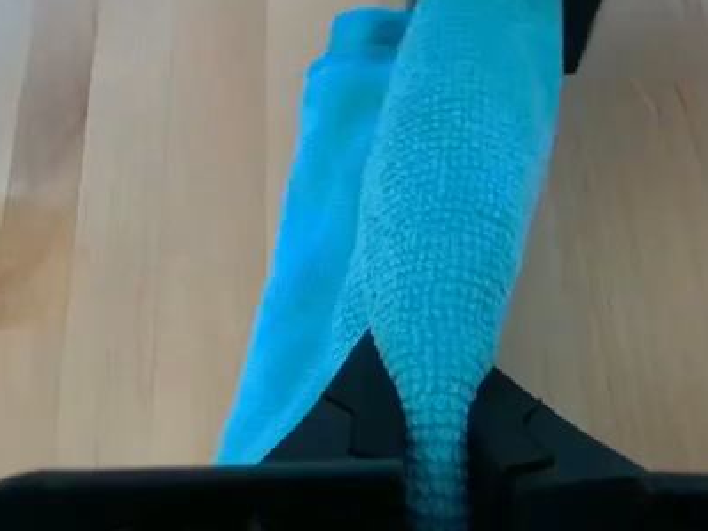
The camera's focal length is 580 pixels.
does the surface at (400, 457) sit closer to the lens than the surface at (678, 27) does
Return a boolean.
True
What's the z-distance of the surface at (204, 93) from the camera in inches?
9.0
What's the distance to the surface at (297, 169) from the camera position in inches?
7.2
